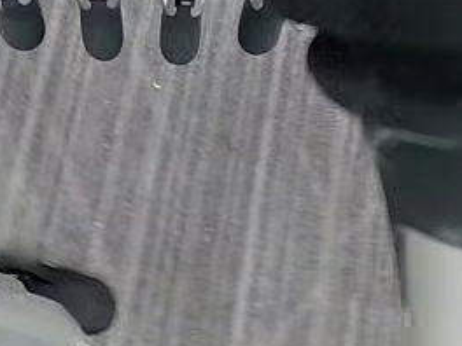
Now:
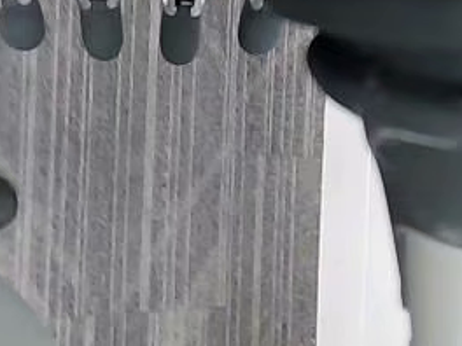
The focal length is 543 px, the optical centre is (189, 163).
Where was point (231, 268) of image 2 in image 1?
out of view
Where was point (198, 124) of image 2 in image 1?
[294, 259]
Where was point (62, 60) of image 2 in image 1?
[174, 183]
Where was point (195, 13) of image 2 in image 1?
on the gripper
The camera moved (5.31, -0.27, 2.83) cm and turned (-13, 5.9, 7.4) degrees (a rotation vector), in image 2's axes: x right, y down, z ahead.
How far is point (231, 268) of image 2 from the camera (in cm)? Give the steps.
Same point in image 1: out of view, so can't triangulate
Depth: about 69.5 cm
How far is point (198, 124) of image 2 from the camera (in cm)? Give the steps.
Same point in image 1: (294, 259)
Lens distortion: small
Without the rotation = (294, 259) rotated by (13, -5.9, -7.4) degrees = (239, 124)
Shift in x = 239 - 198 = 41 px
Pixels from centre = 239 - 189 = 50 px
Depth = (focal length * move right - pixels from centre * move ahead) / shift = (543 * 5.31 - 50 * 2.83) / 41 = (2883.33 - 141.5) / 41 = 2741.83 / 41 = 66.9 cm
